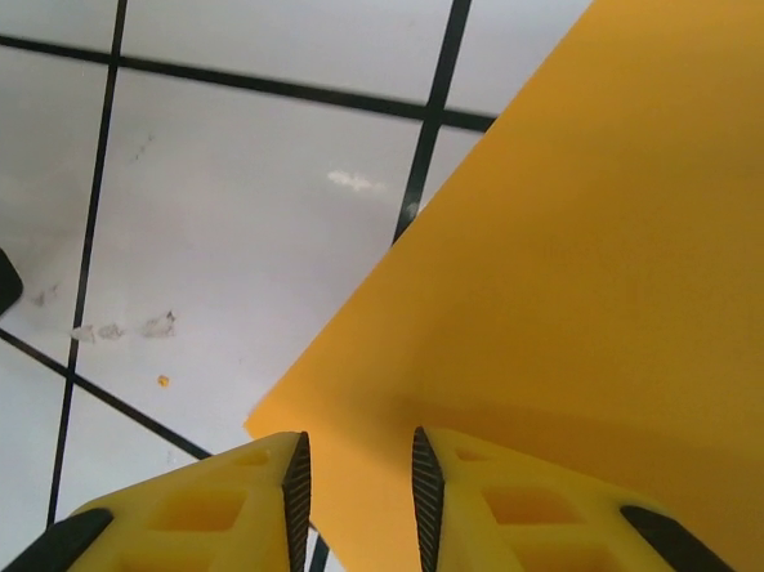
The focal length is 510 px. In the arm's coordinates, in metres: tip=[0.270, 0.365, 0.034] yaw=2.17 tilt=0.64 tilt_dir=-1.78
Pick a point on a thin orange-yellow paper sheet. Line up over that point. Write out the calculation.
Thin orange-yellow paper sheet: at (564, 313)
Spot straight below the gripper: (407, 421)
Error right in the picture: about 0.033 m
Error up in the picture: about 0.025 m
Picture right, in the arm's axes = (cos(yaw), sin(yaw)) = (cos(2.17), sin(2.17)) = (-0.564, 0.826)
Picture up, in the arm's axes = (-sin(yaw), cos(yaw)) = (-0.826, -0.564)
Move = error right * picture right + error up * picture up = 0.033 * (-0.564, 0.826) + 0.025 * (-0.826, -0.564) = (-0.039, 0.013) m
Goal = tip + move = (0.270, 0.365) + (-0.039, 0.013) = (0.231, 0.378) m
Length of the move = sqrt((-0.039)^2 + 0.013^2) = 0.041 m
Lined up before moving (within 0.02 m)? 0.041 >= 0.02, so no
